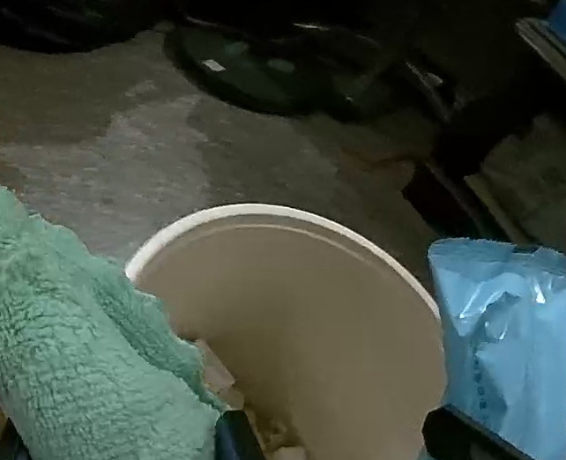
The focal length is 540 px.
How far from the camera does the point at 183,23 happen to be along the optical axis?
112.1 centimetres

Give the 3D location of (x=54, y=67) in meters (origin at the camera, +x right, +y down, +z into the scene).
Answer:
(-0.416, -0.322, 0.940)

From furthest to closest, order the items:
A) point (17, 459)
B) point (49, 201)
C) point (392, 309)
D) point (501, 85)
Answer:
point (501, 85)
point (49, 201)
point (392, 309)
point (17, 459)

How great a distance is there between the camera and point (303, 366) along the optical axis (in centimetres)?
47.3

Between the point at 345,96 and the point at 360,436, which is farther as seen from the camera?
the point at 345,96

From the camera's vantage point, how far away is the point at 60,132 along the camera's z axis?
0.843 m

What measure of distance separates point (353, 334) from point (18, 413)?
1.186 ft

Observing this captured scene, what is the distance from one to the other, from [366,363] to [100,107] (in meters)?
0.699

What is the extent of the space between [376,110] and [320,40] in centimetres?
20.5

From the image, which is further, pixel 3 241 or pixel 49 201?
pixel 49 201

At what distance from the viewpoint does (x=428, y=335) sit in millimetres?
389

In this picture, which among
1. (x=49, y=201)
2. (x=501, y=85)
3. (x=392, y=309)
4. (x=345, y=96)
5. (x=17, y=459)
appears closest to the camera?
(x=17, y=459)

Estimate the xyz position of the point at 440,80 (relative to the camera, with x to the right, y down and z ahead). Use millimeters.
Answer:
(396, -360, 1254)

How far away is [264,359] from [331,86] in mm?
805

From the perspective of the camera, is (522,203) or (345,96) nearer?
(522,203)

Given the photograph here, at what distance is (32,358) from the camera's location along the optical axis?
0.091m

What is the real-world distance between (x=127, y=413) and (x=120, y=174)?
2.570 ft

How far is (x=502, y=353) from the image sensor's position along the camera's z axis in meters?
0.174

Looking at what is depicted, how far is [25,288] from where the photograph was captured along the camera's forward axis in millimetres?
97

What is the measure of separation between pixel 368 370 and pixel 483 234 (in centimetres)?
61.9

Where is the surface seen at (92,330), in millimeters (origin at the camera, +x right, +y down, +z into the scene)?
(-37, 20, 101)

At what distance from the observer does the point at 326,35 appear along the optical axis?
48.44 inches

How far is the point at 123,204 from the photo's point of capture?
31.52 inches
